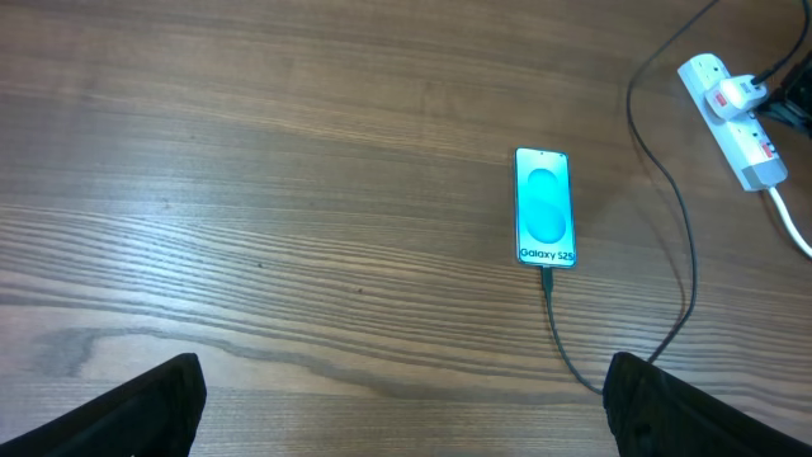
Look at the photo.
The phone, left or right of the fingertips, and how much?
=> I'd say 16.3 cm to the right.
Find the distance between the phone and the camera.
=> Roughly 48.1 cm from the viewpoint.
